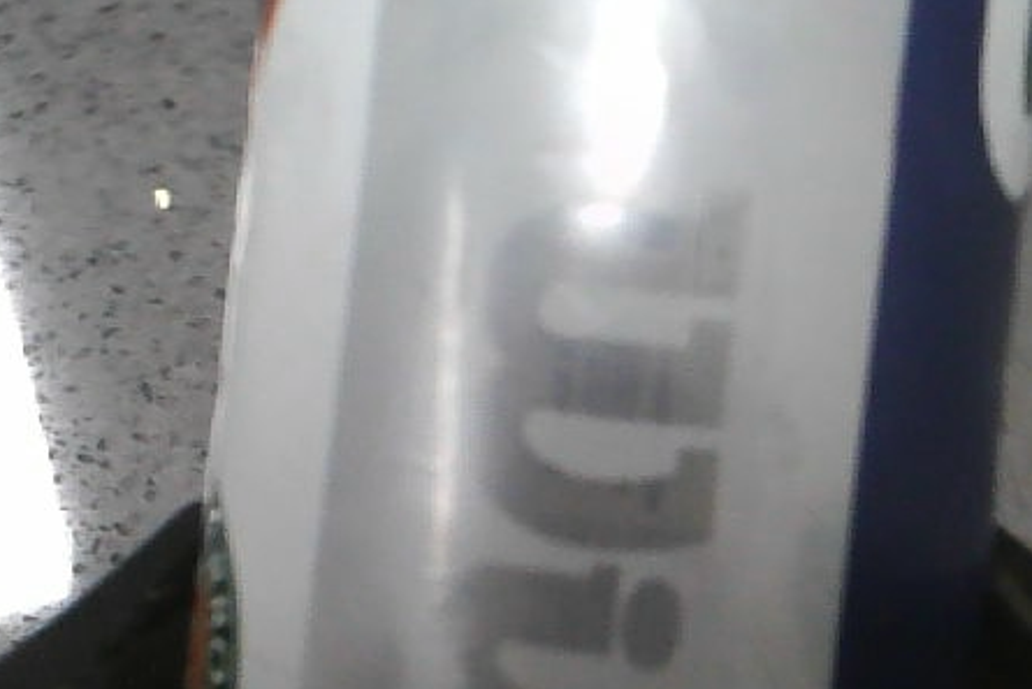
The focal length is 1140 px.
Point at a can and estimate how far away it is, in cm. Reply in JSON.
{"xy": [641, 149], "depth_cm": 8.1}
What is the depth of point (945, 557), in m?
0.087
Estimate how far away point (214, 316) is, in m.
0.230
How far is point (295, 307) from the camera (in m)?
0.086
